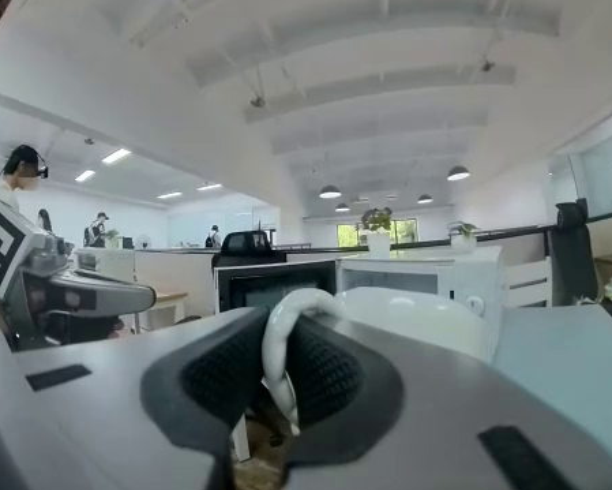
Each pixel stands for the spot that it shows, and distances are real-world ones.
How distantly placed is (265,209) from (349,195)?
2.668 meters

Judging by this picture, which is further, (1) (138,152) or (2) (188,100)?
(2) (188,100)

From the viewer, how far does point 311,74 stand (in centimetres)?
260.1

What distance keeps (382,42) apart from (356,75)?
0.747 metres

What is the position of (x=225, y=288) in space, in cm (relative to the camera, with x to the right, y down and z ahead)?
(-18.9, 10.8, 47.0)

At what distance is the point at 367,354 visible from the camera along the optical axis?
0.073 metres

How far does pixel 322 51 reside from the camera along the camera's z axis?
2.136m

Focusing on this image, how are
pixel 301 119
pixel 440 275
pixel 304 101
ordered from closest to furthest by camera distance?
pixel 440 275
pixel 304 101
pixel 301 119

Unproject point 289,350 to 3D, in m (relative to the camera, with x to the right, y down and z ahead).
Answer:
(-0.008, 0.055, 0.105)

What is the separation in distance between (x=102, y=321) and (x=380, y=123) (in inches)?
194.52

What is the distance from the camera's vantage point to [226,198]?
5.518 meters

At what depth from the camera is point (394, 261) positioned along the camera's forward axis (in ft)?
1.635

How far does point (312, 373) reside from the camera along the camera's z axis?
0.091 meters

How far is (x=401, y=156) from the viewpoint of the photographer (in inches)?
191.31

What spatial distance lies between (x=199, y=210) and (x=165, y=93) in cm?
374.5

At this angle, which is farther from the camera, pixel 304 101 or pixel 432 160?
pixel 432 160

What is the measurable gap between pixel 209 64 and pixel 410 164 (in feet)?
17.255

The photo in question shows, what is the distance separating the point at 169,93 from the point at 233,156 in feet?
5.845

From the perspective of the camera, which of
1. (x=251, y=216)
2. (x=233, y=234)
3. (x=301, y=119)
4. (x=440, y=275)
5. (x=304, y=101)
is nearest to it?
(x=440, y=275)

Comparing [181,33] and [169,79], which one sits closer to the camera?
[181,33]

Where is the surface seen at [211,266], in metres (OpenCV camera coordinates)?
(-0.663, 0.170, 1.380)

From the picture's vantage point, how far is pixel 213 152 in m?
3.205

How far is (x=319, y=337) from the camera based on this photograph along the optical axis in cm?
8.6
